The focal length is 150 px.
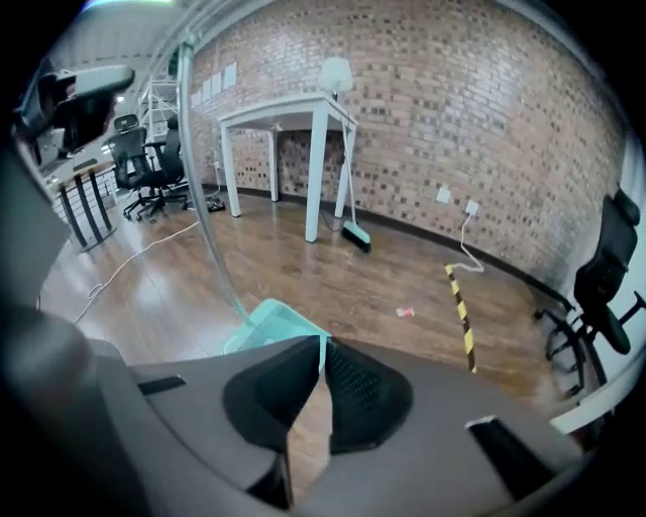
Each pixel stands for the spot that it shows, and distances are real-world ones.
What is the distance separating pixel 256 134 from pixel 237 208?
0.848 metres

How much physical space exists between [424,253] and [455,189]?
537mm

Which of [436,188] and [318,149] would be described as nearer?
[318,149]

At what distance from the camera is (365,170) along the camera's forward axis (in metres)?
1.047

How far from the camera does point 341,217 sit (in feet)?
4.116

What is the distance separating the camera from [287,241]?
2.891ft

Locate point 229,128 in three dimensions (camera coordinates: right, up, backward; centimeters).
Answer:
(-62.6, 87.2, -74.3)

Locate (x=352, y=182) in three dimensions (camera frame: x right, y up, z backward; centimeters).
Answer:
(24.6, 61.2, -114.0)

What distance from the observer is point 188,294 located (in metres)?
0.493

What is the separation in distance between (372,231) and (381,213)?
0.205 m

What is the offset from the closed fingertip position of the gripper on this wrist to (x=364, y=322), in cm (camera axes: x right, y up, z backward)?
(15.8, -17.8, -39.8)

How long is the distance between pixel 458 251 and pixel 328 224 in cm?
112.0

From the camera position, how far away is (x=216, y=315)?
45.2 centimetres

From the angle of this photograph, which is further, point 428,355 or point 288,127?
point 288,127

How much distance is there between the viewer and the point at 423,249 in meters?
0.977

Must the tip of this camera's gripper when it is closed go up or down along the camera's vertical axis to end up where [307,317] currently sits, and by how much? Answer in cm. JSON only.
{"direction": "down", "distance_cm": 15.4}

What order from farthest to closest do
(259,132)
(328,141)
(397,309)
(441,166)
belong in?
(259,132) → (328,141) → (441,166) → (397,309)

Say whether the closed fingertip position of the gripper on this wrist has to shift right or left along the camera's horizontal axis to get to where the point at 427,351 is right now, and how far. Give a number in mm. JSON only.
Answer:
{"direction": "right", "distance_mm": 370}

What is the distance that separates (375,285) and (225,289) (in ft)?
2.120

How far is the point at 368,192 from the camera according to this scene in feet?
3.708

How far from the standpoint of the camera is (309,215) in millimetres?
806

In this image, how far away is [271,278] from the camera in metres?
0.634

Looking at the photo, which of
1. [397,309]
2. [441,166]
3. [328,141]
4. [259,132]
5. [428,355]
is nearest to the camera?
[428,355]

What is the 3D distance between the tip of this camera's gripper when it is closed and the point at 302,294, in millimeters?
492

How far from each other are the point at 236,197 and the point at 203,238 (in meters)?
0.426

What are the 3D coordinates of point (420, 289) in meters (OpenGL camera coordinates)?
(0.480, -0.154, -0.661)
